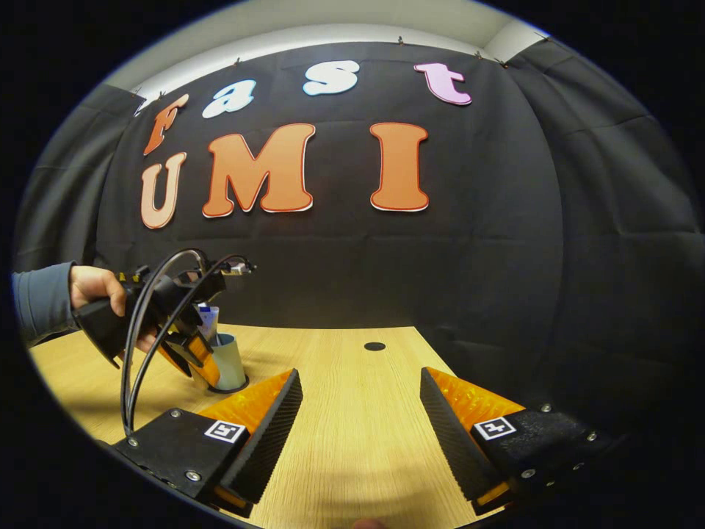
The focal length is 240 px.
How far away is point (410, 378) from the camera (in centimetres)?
38.5

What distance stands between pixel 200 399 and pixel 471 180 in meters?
0.86

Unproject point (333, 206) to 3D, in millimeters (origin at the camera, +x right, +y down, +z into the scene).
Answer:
(-52, -174, 608)

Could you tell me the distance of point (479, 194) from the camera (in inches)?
22.55

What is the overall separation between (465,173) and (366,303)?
0.52 metres

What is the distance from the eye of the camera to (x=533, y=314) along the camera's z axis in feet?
1.88

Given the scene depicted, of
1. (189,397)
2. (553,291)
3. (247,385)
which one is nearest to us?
(189,397)

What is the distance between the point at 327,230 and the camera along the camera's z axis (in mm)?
624

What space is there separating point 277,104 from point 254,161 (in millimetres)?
245

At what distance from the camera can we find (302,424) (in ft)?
0.84

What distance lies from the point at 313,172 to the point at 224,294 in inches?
20.33

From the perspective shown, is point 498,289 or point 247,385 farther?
point 498,289

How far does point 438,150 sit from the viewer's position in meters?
0.56

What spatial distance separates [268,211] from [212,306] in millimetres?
416

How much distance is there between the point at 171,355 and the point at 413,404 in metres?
0.39

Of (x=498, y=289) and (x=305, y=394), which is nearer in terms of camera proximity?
(x=305, y=394)

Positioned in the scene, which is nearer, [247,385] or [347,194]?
[247,385]

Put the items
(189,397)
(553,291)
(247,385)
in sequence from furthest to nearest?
(553,291) → (247,385) → (189,397)

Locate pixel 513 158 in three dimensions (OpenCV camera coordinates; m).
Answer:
(0.492, -0.378, 0.528)

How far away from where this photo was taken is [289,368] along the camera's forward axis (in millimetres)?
440

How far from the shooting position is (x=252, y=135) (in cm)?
57.9

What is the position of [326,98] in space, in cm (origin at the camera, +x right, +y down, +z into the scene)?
(-8.5, -58.8, 55.4)

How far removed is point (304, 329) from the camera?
700 millimetres
